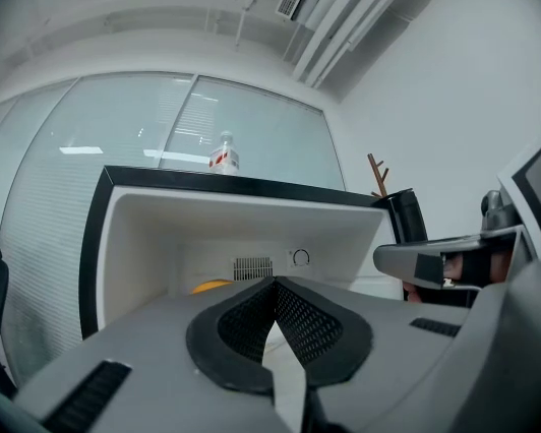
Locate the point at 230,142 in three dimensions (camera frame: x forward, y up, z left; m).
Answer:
(0.332, 0.173, 0.096)

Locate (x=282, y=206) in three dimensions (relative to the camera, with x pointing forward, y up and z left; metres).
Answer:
(0.160, 0.010, -0.012)

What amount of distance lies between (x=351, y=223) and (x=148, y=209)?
0.910 feet

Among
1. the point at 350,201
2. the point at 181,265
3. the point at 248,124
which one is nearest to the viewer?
the point at 350,201

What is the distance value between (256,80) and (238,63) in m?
0.312

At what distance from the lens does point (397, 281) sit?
19.4 centimetres

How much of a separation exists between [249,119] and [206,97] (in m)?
0.333

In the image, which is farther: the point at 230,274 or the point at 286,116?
the point at 286,116

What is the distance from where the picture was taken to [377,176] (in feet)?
2.509

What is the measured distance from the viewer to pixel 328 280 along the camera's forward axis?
1.121 ft

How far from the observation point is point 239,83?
90.0 centimetres

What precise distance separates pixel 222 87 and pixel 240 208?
117.7 cm

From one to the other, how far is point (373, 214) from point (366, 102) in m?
1.424

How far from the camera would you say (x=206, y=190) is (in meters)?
0.135

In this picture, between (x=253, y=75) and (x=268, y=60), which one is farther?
(x=268, y=60)

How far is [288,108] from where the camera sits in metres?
1.003

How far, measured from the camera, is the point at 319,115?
112.4 cm

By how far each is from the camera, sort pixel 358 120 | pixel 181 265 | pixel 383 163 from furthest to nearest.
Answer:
pixel 358 120 → pixel 383 163 → pixel 181 265

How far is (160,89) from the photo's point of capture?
67.3cm

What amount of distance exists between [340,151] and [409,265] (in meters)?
1.151

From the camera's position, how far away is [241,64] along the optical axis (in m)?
0.977

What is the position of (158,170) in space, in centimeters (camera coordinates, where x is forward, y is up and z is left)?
(12.3, 4.2, 10.7)
